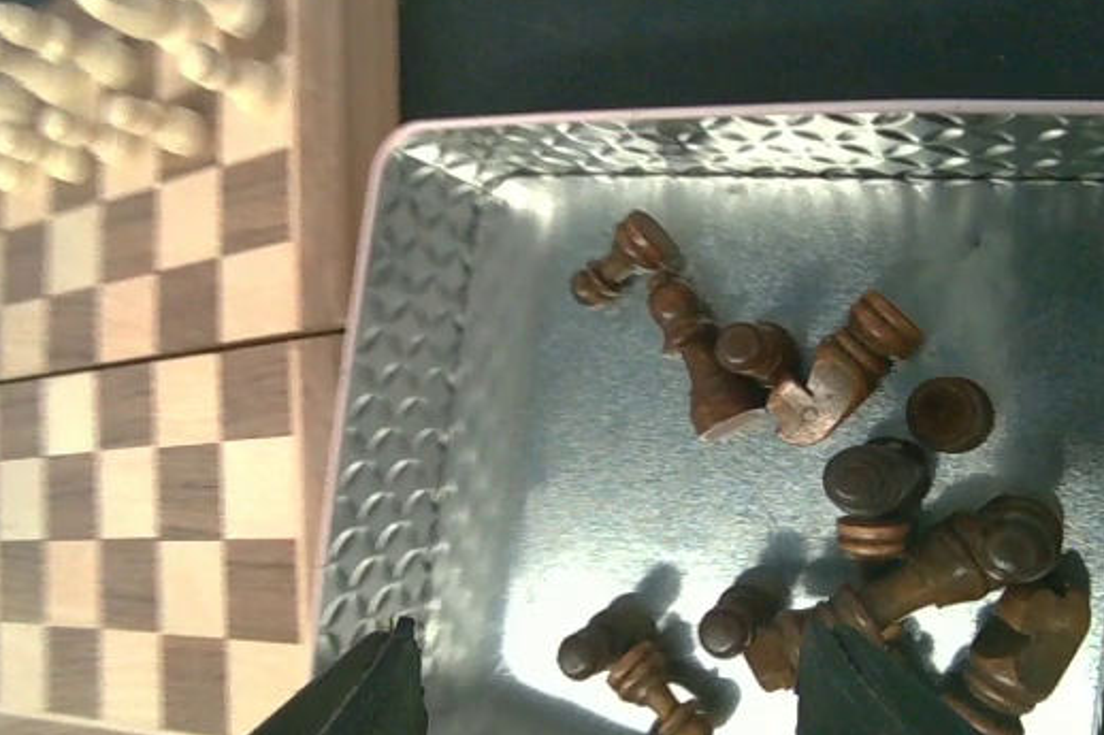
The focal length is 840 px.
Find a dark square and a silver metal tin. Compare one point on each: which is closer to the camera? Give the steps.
Dark square: at (190, 469), depth ~ 25.7 cm
Silver metal tin: at (525, 474), depth ~ 23.0 cm
Depths: 23.0 < 25.7
Answer: silver metal tin
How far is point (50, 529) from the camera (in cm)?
28.7
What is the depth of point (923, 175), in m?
0.19
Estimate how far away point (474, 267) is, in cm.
23.8
